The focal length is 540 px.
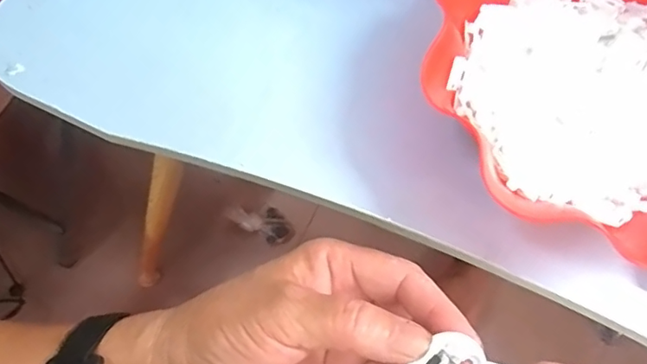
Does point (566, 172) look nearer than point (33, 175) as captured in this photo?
Yes

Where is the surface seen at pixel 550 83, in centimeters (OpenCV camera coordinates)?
(15.2, -6.6, 38.0)

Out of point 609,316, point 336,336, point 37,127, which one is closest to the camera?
point 336,336

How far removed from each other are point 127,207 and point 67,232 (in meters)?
0.116

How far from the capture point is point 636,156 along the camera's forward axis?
1.209ft

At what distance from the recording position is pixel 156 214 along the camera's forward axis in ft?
2.378

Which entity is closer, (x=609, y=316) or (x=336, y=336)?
(x=336, y=336)

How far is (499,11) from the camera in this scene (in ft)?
1.236

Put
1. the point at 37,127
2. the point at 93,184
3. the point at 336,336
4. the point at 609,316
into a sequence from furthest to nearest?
the point at 93,184 → the point at 37,127 → the point at 609,316 → the point at 336,336

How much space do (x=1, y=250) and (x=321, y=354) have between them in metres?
1.002

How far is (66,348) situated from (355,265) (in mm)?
137

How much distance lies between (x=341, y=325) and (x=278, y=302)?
0.089ft

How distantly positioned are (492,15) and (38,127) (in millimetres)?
718

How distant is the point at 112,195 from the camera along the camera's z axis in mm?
947

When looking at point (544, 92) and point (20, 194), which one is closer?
point (544, 92)

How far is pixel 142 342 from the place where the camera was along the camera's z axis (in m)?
0.231

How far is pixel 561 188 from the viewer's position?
35.1cm

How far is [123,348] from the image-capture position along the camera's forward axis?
0.765 feet

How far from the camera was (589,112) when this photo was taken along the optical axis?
0.378 m

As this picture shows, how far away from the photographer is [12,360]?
0.791 ft

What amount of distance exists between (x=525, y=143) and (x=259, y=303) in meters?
0.222

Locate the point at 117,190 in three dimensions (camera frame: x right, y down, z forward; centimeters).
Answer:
(-37.0, 1.6, 94.4)

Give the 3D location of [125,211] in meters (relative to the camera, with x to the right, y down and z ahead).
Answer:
(-0.370, 0.055, 0.986)
